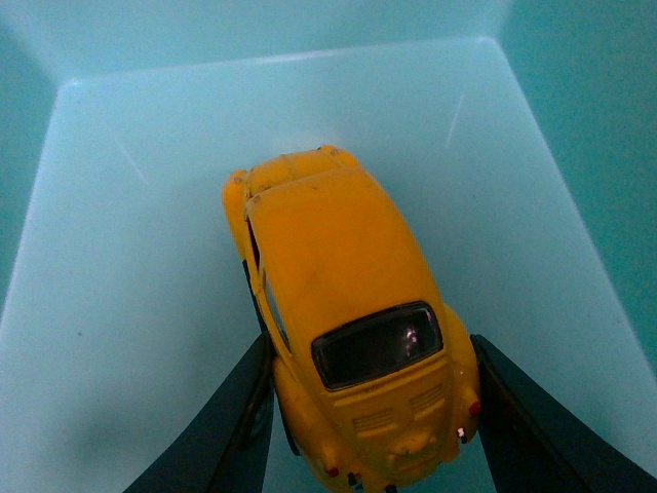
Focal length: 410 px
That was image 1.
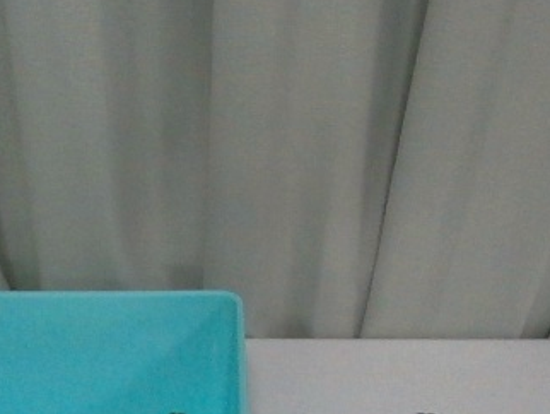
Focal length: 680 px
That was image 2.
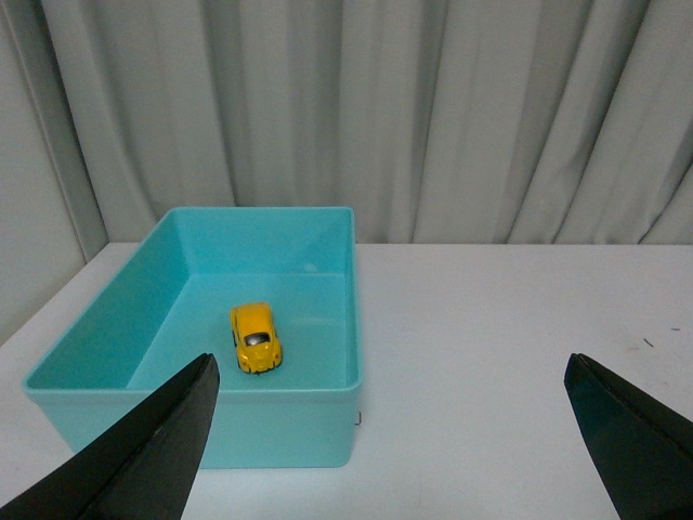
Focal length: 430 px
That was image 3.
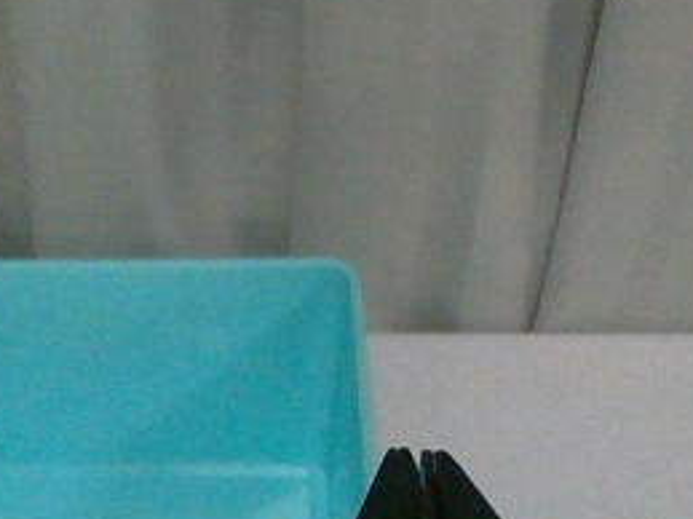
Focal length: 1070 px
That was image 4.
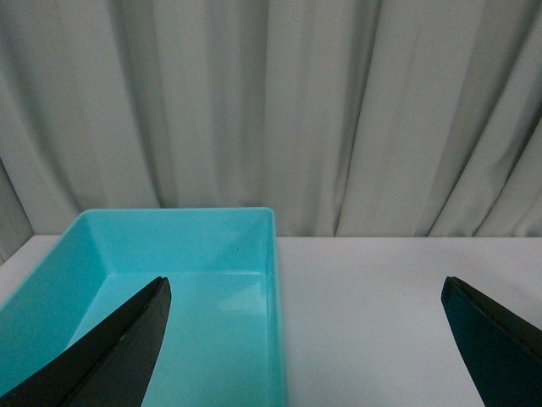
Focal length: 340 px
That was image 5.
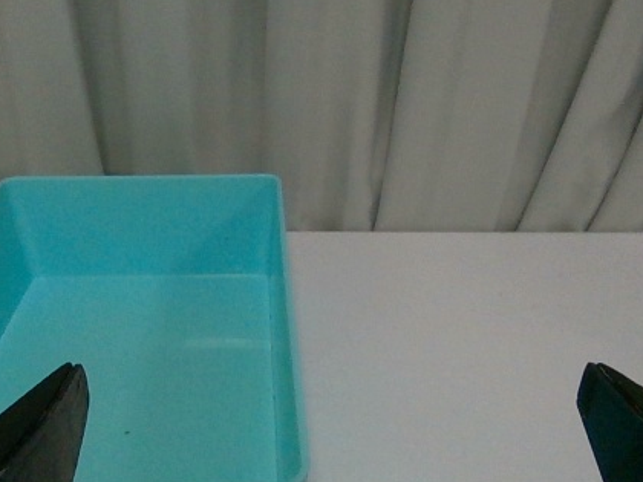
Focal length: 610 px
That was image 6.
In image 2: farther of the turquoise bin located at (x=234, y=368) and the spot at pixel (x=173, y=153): spot at pixel (x=173, y=153)
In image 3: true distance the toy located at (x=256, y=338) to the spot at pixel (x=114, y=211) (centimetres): 36.4
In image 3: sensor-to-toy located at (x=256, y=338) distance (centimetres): 42.6
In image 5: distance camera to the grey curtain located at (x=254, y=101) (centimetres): 43.3
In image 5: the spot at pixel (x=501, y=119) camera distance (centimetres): 42.7
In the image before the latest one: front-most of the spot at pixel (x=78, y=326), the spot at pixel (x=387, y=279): spot at pixel (x=78, y=326)
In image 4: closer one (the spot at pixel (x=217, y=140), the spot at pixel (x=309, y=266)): spot at pixel (x=309, y=266)
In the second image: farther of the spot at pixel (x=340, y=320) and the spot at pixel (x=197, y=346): spot at pixel (x=340, y=320)
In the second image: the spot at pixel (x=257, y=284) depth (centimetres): 51.2
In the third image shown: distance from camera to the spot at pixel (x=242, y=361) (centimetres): 42.8
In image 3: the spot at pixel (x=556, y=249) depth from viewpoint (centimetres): 68.2
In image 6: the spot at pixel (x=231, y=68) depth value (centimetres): 55.1
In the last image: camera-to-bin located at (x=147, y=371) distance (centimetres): 45.0
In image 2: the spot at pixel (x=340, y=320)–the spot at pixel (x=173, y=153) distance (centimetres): 18.7
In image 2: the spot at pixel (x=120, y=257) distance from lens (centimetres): 47.8
